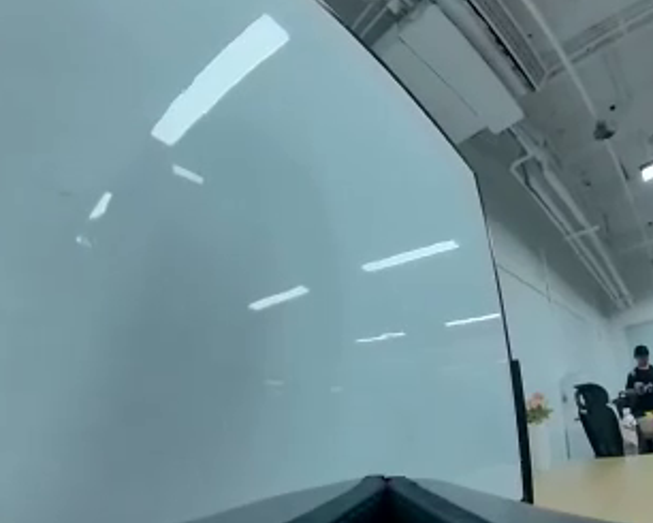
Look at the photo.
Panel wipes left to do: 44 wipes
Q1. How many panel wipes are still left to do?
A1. 44 wipes

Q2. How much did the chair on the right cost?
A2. Can't tell from the photo

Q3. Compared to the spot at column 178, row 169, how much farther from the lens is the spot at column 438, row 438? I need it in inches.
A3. About 4 in.

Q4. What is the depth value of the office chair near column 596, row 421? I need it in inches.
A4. About 53 in.

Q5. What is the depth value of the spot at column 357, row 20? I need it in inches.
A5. About 70 in.

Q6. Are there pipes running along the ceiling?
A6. Yes, pipes run along the ceiling on the right.

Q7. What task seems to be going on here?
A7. Unclear; the gripper faces a glossy panel

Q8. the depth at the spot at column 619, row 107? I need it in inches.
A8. About 90 in.

